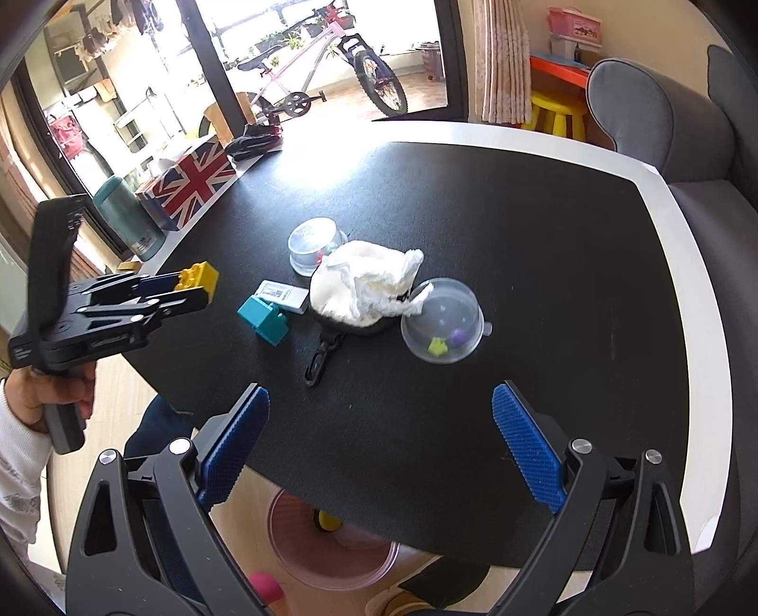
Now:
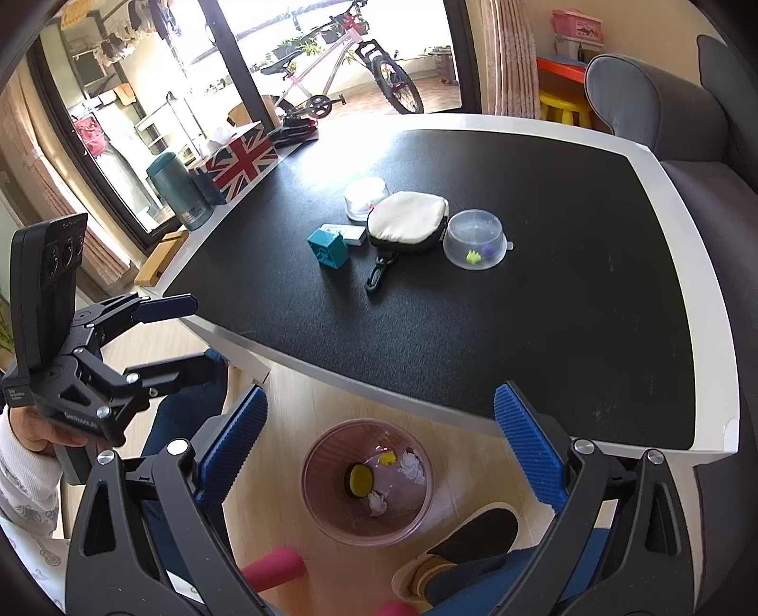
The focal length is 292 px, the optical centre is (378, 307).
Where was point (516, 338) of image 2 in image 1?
[479, 462]
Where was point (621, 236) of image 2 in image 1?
[628, 304]
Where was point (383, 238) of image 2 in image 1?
[325, 314]
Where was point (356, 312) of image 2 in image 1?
[292, 412]
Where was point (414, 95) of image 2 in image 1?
[398, 93]
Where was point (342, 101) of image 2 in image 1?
[322, 98]
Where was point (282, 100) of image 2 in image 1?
[259, 97]
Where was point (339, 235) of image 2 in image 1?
[274, 309]
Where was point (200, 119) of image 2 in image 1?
[180, 115]
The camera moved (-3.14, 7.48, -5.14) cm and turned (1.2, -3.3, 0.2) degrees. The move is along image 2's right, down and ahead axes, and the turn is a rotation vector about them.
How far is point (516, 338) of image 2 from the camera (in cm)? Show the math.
Same point in image 1: (479, 462)
Lens distortion: too large to triangulate
Depth by eye ≈ 19.8 cm
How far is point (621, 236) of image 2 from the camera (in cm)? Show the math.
Same point in image 1: (628, 304)
Lens distortion: too large to triangulate
Depth by eye ≈ 22.0 cm
